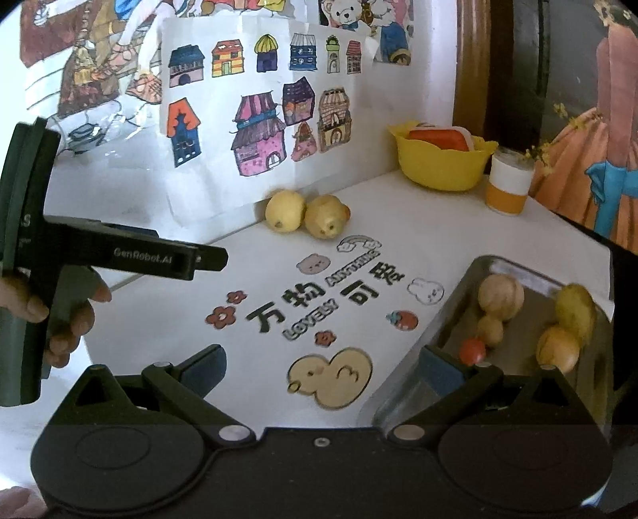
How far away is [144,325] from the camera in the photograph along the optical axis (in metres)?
0.277

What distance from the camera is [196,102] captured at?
0.930 feet

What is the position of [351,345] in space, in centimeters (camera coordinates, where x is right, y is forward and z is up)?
(2.6, 26.2, -6.3)

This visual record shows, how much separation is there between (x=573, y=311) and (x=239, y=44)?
18.60 inches

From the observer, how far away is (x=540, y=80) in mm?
494

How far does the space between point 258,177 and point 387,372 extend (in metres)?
0.300

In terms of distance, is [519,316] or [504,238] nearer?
[519,316]

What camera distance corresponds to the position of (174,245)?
0.158 m

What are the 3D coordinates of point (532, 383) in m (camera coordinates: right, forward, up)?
(0.062, 0.068, -0.032)

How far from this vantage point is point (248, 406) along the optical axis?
215 millimetres

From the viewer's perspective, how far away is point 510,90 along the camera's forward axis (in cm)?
57.2

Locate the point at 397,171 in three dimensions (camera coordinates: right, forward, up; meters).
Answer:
(0.161, 0.600, 0.224)

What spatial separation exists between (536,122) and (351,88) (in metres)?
0.564

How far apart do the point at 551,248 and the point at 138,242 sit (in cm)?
52.8

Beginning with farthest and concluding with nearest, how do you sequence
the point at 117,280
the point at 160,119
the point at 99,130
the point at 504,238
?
the point at 504,238 → the point at 117,280 → the point at 160,119 → the point at 99,130

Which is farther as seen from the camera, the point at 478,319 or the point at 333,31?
the point at 333,31

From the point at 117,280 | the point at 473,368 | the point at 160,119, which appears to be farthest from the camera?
the point at 117,280

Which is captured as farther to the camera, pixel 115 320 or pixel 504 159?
pixel 504 159

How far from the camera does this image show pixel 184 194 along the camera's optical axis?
13.00 inches

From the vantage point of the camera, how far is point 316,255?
1.212ft

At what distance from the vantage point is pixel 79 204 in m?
0.245

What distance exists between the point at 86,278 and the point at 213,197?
8.92 inches

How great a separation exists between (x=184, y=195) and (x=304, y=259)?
0.170m
